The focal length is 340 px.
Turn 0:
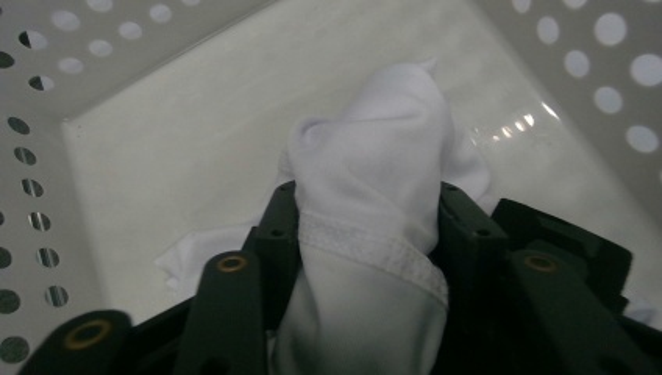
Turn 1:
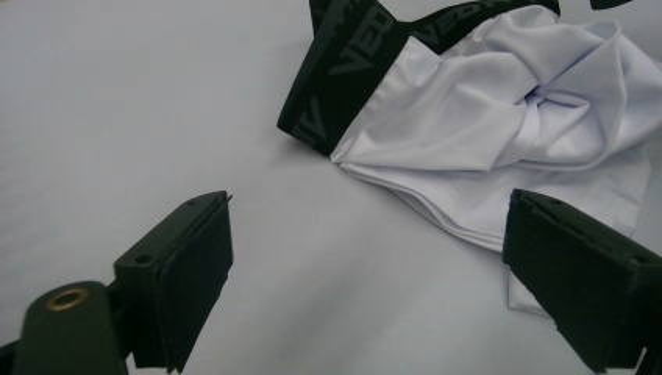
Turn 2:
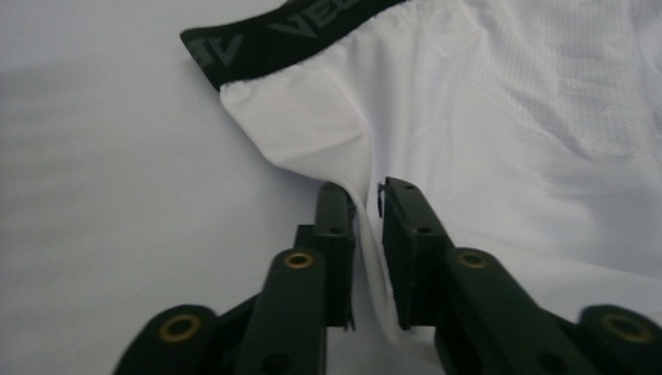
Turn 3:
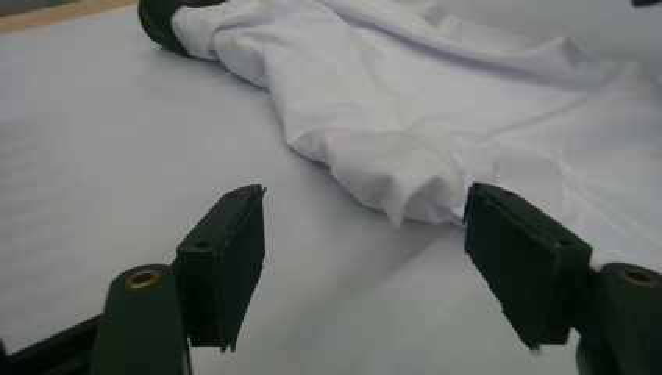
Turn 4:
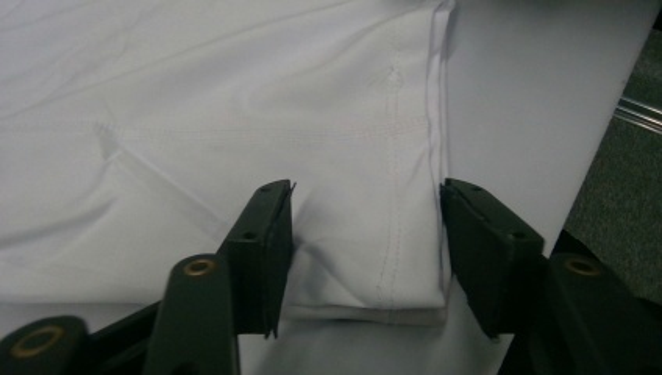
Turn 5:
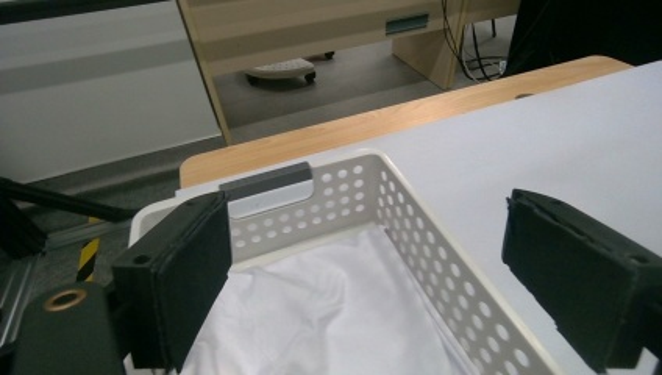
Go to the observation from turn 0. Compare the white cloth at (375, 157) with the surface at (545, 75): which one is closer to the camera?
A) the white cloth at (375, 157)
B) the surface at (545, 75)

A

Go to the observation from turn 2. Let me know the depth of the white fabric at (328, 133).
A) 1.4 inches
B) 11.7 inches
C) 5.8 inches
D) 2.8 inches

C

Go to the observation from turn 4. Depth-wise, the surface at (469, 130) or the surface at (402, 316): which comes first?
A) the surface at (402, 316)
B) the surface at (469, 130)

A

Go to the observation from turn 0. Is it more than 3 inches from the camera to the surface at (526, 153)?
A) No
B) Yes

B

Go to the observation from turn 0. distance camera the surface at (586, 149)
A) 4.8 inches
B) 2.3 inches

A

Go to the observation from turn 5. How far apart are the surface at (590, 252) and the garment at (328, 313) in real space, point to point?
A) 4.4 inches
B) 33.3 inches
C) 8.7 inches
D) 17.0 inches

C

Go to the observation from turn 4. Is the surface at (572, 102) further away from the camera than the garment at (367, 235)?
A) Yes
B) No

A

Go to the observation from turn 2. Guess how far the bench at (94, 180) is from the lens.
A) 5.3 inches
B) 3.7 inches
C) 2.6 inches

A

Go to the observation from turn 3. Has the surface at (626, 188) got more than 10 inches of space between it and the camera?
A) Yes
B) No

B

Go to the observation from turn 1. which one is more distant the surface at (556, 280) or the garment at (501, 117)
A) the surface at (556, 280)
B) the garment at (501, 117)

B

